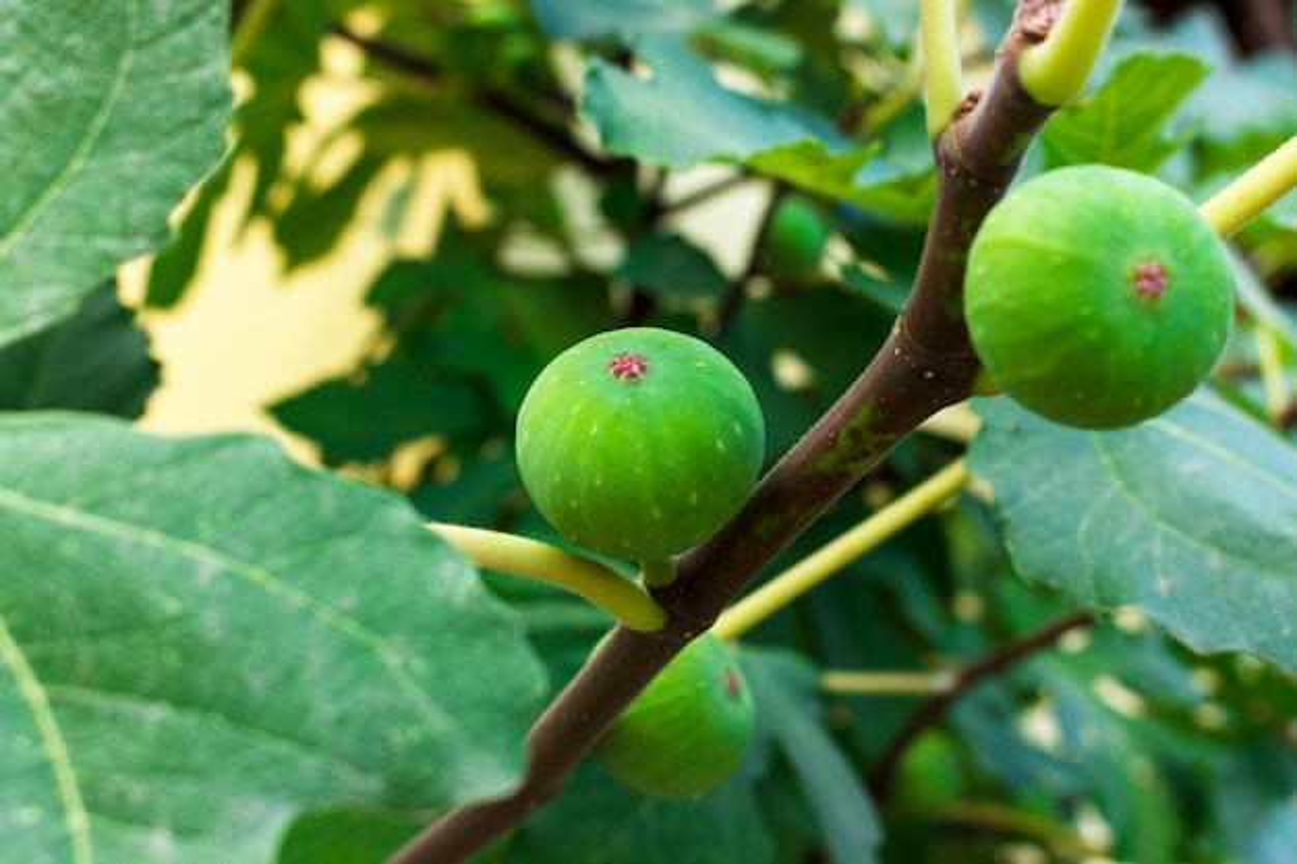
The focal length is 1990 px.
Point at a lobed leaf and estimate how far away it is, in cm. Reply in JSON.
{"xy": [688, 110], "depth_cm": 38.3}
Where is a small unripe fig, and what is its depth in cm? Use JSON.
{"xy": [1097, 297], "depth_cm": 24.4}
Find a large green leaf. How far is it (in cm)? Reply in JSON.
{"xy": [1126, 114], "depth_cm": 38.2}
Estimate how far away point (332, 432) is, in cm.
51.9
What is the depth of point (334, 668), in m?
0.24
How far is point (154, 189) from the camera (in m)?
0.27
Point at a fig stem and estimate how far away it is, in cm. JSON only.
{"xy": [842, 552], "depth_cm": 34.4}
